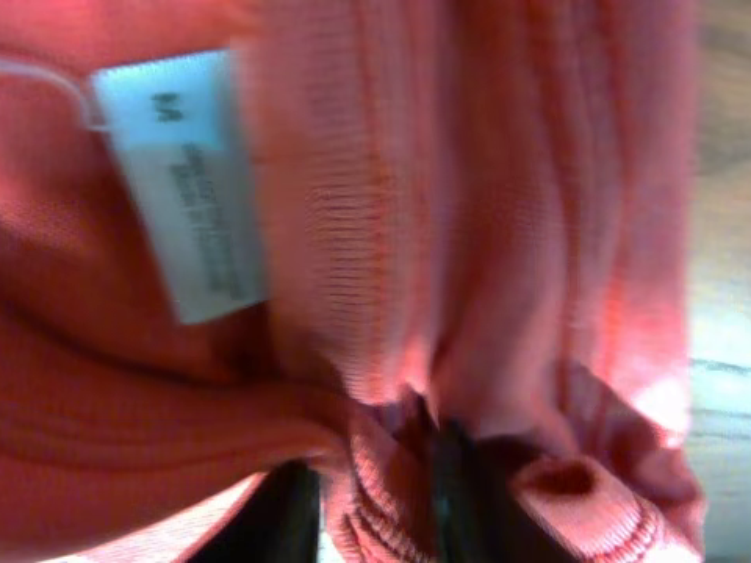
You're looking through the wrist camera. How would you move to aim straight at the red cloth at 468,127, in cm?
1.8 to the right and 5.7 up
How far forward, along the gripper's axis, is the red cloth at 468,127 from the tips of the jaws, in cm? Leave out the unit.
3.1
